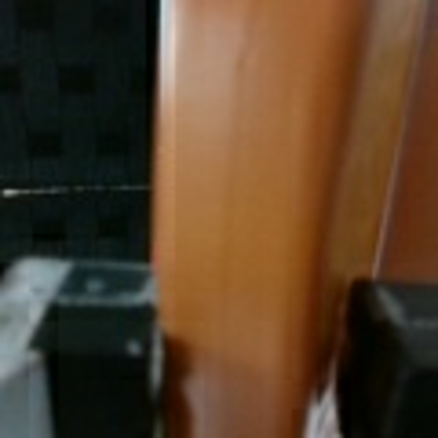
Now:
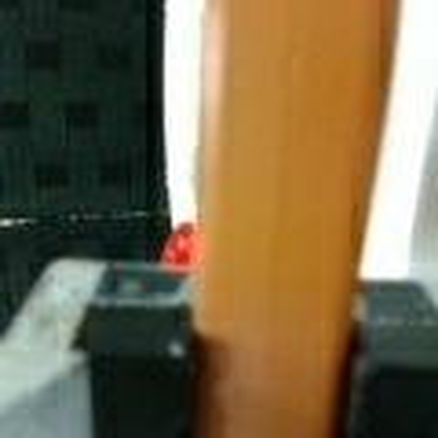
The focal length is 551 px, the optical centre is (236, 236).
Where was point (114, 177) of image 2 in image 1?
[111, 147]
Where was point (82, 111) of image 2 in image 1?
[76, 76]
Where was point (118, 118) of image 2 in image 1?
[115, 84]
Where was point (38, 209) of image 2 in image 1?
[30, 180]
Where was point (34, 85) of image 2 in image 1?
[25, 46]
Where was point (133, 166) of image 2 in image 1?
[131, 136]
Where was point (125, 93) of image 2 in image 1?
[123, 57]
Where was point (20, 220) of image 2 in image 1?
[11, 191]
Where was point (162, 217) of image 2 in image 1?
hidden
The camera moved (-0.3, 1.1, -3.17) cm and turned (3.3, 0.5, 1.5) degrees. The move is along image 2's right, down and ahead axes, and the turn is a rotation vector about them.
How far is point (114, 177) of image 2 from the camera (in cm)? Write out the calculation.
Same point in image 1: (111, 147)
Lens distortion: small
With the camera's turn undone = (111, 147) rotated by (-3.3, -0.5, -1.5) degrees = (105, 182)
Disparity in x = 105 - 114 = -9 px, too small to triangulate
Depth by eye ≈ 67.7 cm
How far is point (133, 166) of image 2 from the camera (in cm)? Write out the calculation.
Same point in image 1: (131, 136)
Lens distortion: small
With the camera's turn undone = (131, 136) rotated by (-3.3, -0.5, -1.5) degrees = (125, 171)
Disparity in x = 125 - 133 = -8 px, too small to triangulate
Depth by eye ≈ 67.8 cm
